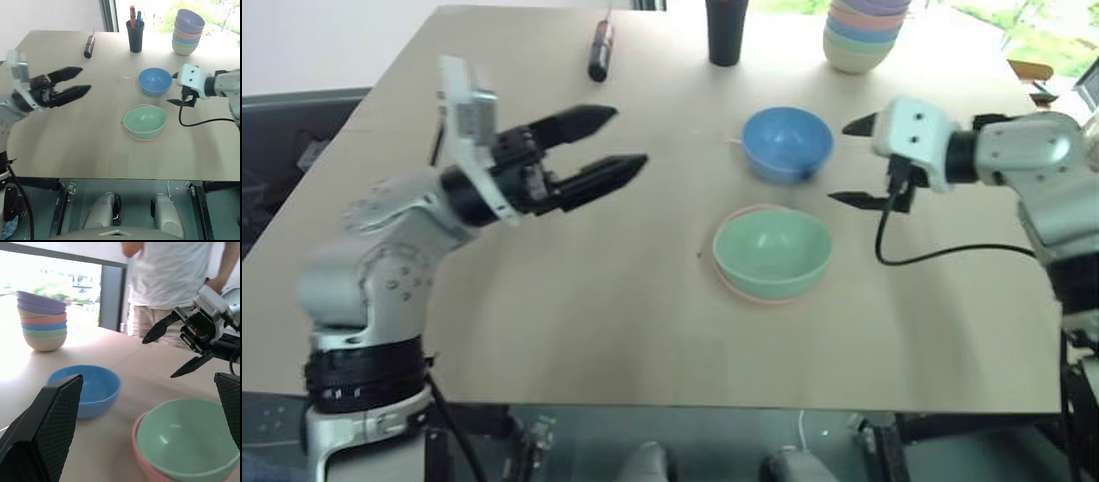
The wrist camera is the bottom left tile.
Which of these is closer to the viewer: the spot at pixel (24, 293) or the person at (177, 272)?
the spot at pixel (24, 293)
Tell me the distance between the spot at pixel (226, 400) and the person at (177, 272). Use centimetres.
about 95.3 cm
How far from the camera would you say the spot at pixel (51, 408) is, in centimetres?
about 6.8 cm
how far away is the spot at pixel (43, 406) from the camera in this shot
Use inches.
about 2.7 in
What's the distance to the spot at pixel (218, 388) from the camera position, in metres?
about 0.098 m
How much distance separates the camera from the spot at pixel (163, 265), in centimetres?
about 91.2 cm
